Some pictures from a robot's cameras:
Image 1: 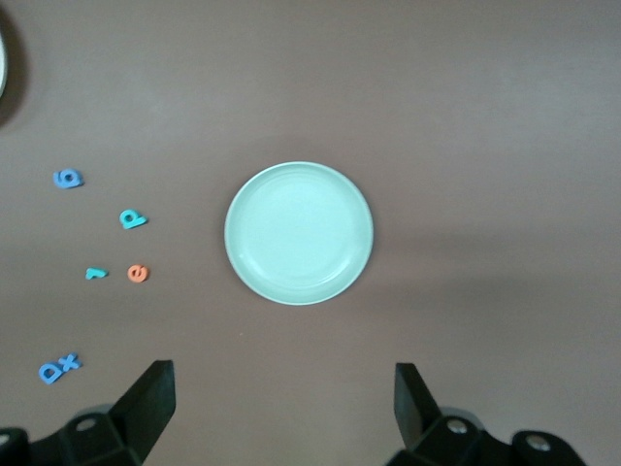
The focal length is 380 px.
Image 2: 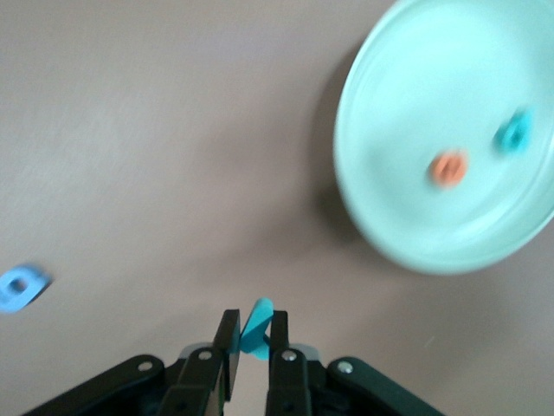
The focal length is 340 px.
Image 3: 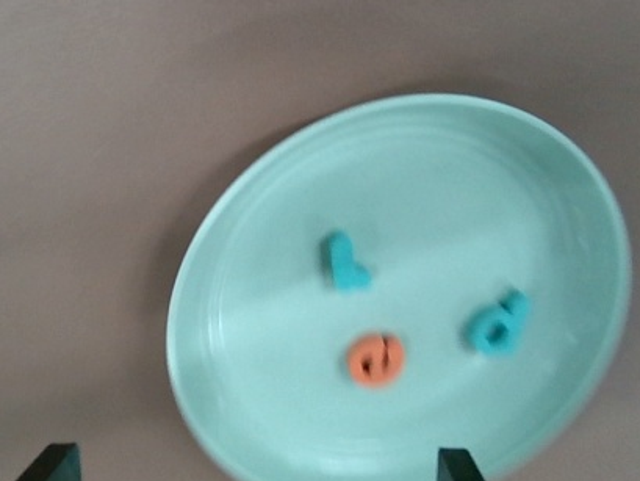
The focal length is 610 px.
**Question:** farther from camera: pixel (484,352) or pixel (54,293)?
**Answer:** Pixel (484,352)

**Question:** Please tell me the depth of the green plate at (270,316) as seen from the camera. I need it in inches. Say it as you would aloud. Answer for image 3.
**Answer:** Ten inches

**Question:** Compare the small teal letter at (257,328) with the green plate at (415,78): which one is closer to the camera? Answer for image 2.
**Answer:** The small teal letter

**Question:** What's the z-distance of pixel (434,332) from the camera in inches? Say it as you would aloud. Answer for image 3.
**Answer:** Eleven inches

